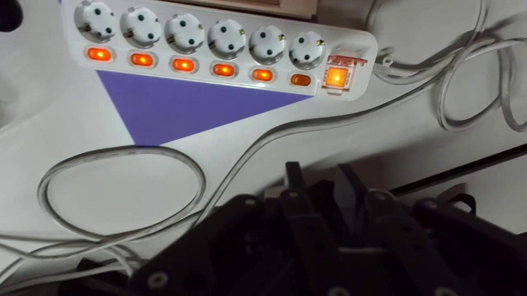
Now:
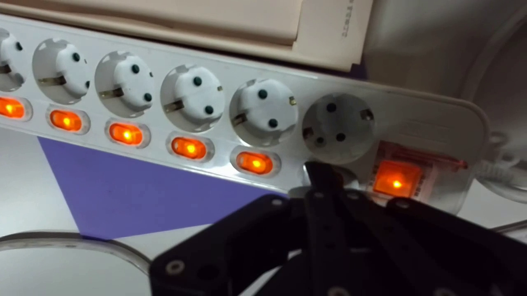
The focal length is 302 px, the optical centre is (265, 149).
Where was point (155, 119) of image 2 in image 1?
[203, 54]
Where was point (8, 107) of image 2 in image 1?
[99, 54]
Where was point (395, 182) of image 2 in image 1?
[336, 78]
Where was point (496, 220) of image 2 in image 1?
[387, 98]
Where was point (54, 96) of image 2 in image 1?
[133, 44]
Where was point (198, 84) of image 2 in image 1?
[224, 31]
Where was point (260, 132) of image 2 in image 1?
[261, 58]
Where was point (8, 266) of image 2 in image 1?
[78, 177]
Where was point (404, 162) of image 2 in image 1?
[340, 66]
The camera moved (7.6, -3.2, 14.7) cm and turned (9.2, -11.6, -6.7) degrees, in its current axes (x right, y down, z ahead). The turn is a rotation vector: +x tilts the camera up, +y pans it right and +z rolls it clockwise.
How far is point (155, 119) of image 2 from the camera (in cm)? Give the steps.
Match in image 1: (203, 54)
Lens distortion: small
Corrected for the turn = (203, 54) rotated by (-9.2, 11.6, 6.7) degrees = (274, 104)
Shift in x = 274 - 155 = 119 px
Pixels from centre = 274 - 265 = 9 px
Depth = (focal length * move right - pixels from centre * move ahead) / shift = (302 * 7.6 - 9 * 14.7) / 119 = (2295.2 - 132.3) / 119 = 2162.9 / 119 = 18.2 cm
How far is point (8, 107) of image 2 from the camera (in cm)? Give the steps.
Match in image 1: (99, 54)
Lens distortion: small
Corrected for the turn = (99, 54) rotated by (-9.2, 11.6, 6.7) degrees = (184, 97)
Shift in x = 184 - 8 = 176 px
Pixels from centre = 184 - 265 = -81 px
Depth = (focal length * move right - pixels from centre * move ahead) / shift = (302 * 7.6 - (-81) * 14.7) / 176 = (2295.2 - (-1190.7)) / 176 = 3485.9 / 176 = 19.8 cm
